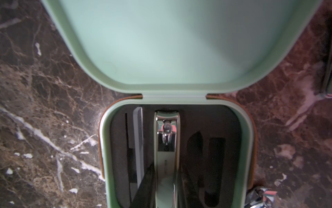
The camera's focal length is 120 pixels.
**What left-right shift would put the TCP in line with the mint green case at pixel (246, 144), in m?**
right: 0.063 m

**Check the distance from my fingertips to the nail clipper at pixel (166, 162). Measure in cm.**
1.7 cm

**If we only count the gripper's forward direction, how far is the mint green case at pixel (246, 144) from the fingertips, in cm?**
0.7 cm

